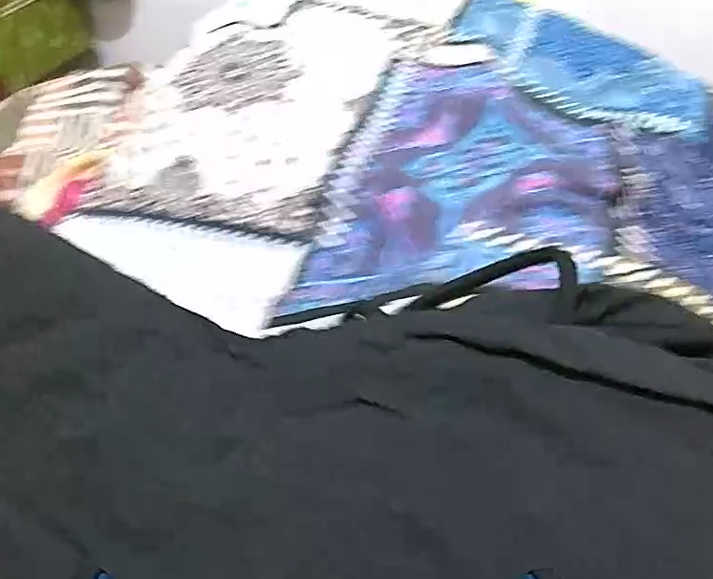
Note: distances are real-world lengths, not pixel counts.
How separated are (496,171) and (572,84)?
0.237 m

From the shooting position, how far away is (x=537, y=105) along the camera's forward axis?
467 millimetres

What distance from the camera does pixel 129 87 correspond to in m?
0.829

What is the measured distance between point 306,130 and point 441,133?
3.82 inches

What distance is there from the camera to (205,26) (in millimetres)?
530

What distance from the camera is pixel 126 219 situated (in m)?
0.427

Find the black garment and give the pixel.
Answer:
(328, 483)

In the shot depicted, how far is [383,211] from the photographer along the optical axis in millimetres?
365

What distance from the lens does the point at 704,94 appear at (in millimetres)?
463

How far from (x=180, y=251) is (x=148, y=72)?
0.550m

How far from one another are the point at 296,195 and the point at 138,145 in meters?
0.152

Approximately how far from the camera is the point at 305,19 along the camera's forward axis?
493mm

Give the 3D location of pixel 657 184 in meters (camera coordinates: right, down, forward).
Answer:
(0.233, -0.093, 0.416)

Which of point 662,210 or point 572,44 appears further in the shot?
point 572,44

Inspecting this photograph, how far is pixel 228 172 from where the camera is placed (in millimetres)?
412

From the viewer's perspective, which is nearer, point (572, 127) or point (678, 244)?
point (678, 244)

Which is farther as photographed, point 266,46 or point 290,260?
point 266,46

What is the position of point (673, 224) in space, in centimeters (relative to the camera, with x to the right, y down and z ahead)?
(22.9, -5.9, 38.5)

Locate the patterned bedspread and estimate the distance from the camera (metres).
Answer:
(519, 178), 0.326 metres
